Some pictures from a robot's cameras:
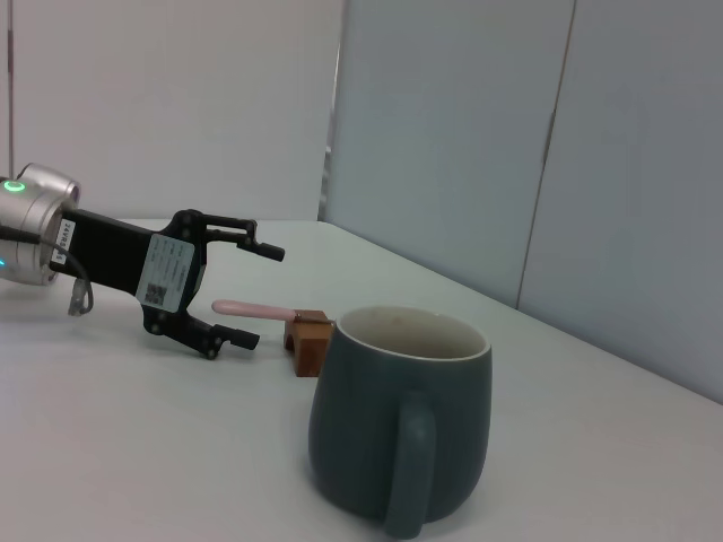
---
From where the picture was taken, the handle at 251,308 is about twenty inches away.
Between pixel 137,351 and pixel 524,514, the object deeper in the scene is pixel 137,351.
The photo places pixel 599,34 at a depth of twenty-five inches.
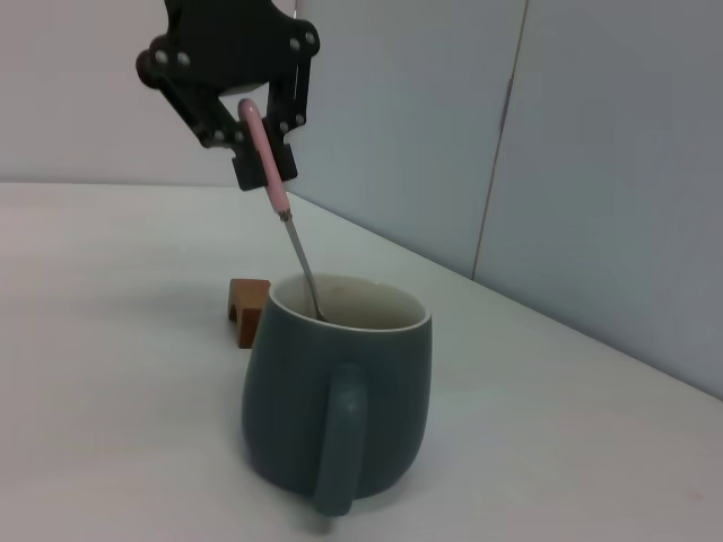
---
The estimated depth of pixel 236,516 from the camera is twelve inches.
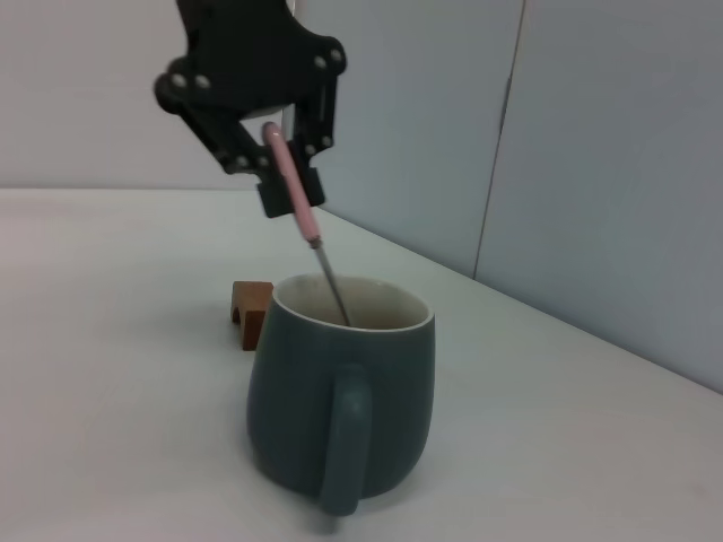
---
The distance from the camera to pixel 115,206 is thirty-two inches.
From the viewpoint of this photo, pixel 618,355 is twenty-three inches away.
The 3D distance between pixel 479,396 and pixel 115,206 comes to twenty-one inches.
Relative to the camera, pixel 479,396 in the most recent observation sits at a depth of eighteen inches.
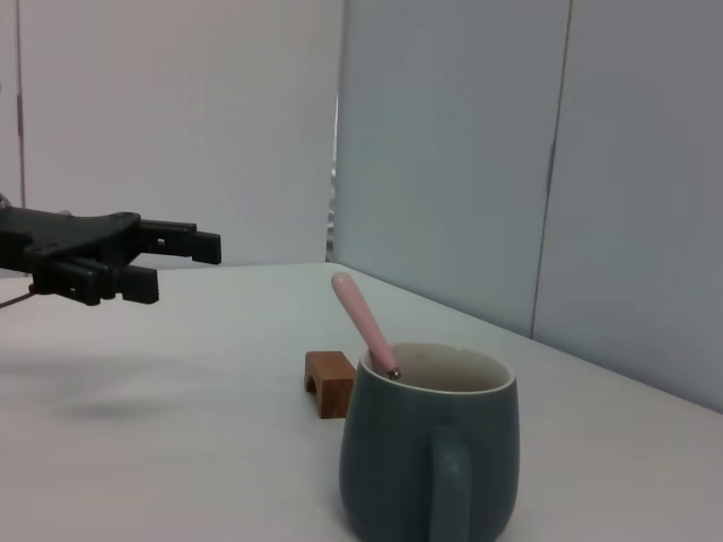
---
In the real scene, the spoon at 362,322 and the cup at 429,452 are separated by three inches, point to point.
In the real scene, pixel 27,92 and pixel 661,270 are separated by twenty-eight inches, point to point.
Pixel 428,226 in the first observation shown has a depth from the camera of thirty-four inches.
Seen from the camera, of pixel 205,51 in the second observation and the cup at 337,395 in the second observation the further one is pixel 205,51 in the second observation.
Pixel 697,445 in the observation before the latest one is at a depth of seventeen inches.
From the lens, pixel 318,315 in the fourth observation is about thirty inches away.
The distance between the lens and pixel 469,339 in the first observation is fourteen inches.
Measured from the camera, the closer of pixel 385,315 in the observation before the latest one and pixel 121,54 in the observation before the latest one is pixel 385,315 in the observation before the latest one.
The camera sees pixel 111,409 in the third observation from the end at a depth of fifteen inches.
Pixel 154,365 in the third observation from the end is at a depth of seventeen inches.
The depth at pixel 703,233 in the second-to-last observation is twenty-one inches.
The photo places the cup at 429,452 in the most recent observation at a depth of twelve inches.
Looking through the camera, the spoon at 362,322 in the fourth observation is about fourteen inches away.
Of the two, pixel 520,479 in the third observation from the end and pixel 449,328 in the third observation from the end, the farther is pixel 449,328 in the third observation from the end.
